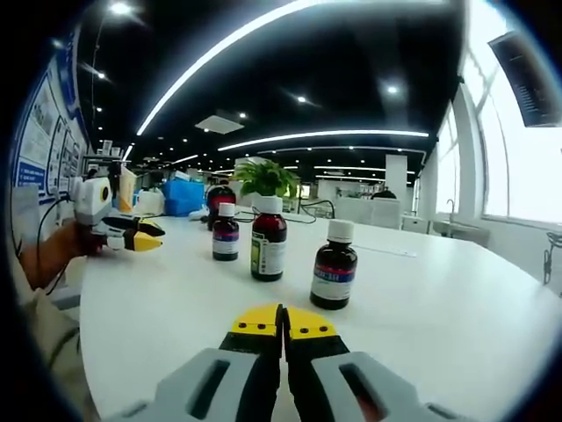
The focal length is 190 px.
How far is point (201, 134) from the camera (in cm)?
463.4
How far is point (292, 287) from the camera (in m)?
0.24
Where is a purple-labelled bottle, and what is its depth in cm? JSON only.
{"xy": [226, 233], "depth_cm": 30.2}
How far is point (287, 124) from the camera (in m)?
4.05
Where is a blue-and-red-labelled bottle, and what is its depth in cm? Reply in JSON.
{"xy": [334, 265], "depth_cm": 18.6}
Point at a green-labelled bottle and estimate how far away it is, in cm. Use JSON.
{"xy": [268, 239], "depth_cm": 23.7}
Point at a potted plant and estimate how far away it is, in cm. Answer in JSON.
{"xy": [263, 178], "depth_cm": 95.2}
